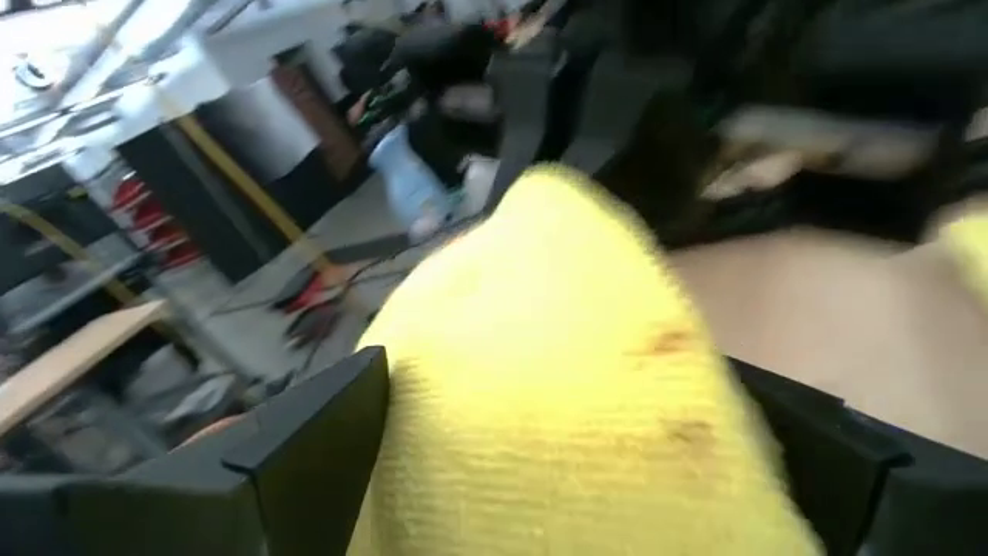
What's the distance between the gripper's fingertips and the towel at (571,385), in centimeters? About 2.4 cm.
